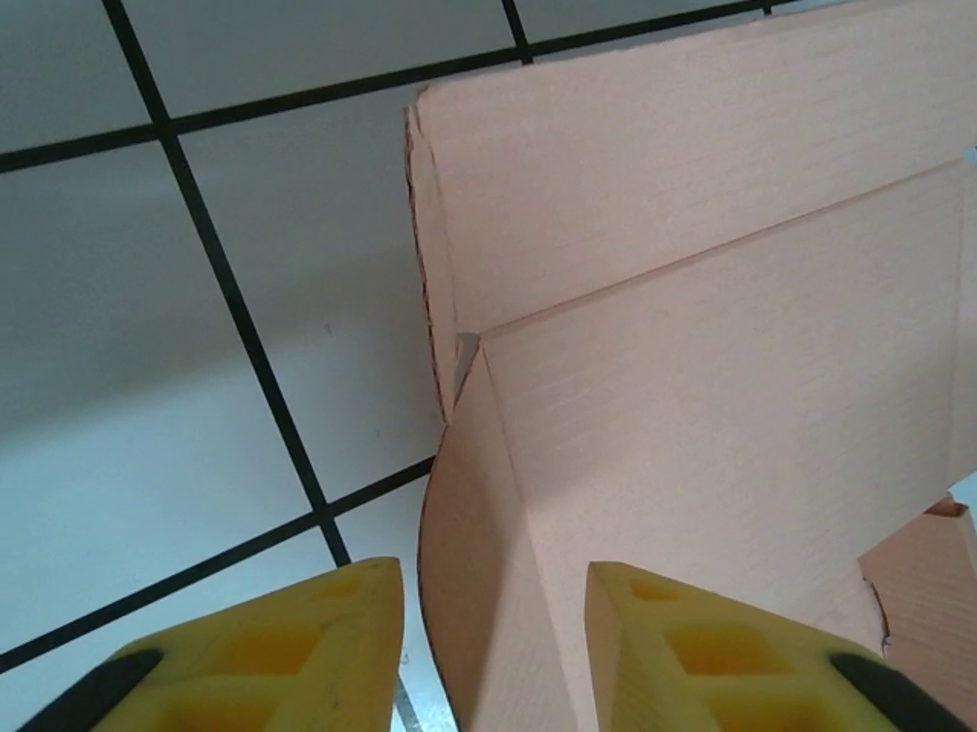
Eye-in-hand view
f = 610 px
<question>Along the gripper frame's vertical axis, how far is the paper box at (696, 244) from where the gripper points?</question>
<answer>42 millimetres up</answer>
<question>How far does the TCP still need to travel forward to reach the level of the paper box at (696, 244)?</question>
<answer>47 millimetres</answer>
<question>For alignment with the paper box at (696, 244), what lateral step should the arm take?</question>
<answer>39 millimetres right</answer>
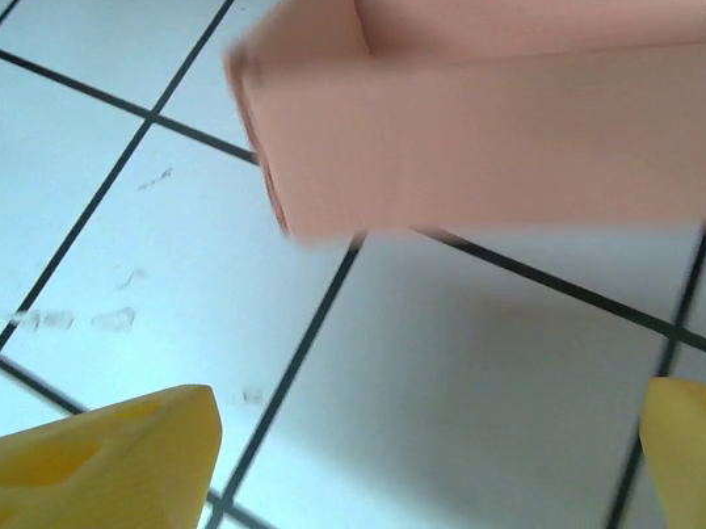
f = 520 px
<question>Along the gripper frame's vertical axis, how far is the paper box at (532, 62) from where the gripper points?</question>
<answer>58 millimetres up</answer>
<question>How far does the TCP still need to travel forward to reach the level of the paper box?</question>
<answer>17 millimetres</answer>
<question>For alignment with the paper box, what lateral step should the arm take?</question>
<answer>16 millimetres right</answer>
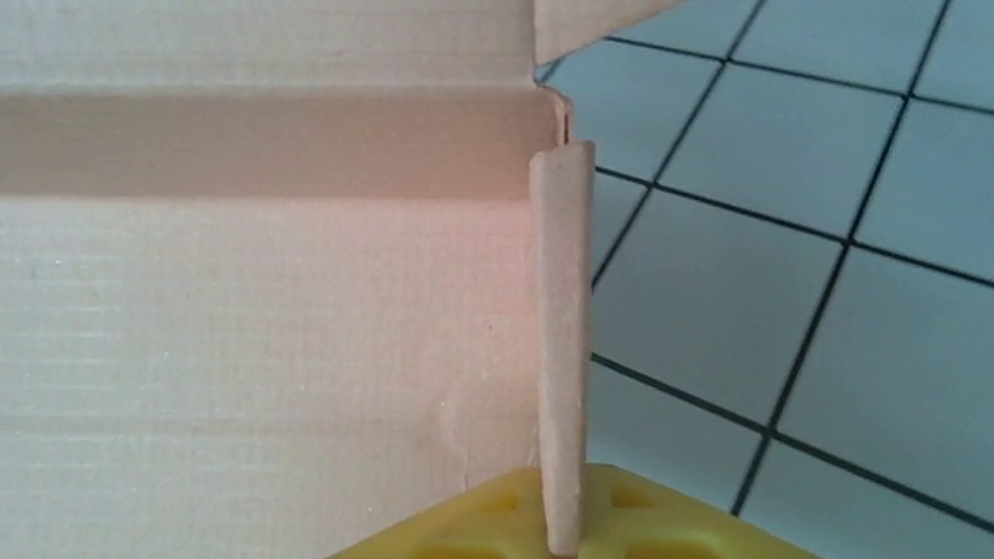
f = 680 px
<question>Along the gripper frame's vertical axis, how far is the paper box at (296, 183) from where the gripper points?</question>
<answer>34 millimetres up</answer>
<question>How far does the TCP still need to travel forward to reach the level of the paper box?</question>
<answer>34 millimetres</answer>
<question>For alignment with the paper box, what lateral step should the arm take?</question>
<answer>43 millimetres left</answer>
